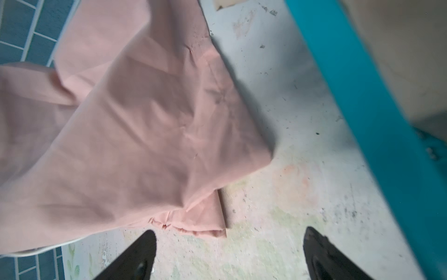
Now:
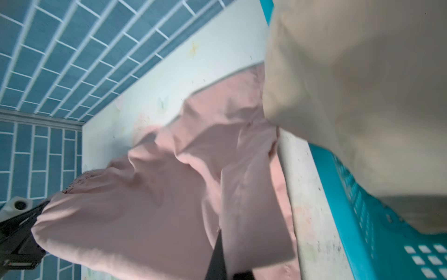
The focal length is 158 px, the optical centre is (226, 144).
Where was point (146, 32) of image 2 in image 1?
out of view
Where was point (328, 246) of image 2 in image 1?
[338, 213]
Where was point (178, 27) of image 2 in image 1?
out of view
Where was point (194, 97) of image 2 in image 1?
hidden
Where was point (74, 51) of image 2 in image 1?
out of view
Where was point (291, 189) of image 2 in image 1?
[278, 143]
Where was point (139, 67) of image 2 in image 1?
hidden
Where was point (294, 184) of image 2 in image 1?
[281, 136]
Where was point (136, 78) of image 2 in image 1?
hidden
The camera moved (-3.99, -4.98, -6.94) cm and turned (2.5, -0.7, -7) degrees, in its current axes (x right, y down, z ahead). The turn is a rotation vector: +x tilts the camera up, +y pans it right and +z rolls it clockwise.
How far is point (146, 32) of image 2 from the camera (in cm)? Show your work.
Same point in image 1: out of view, so can't triangulate
Estimated depth ≈ 37.9 cm
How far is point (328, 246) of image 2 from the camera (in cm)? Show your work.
Same point in image 1: (338, 213)
Lens distortion: small, but non-square pixels can throw off triangulation
Estimated depth ≈ 20.7 cm
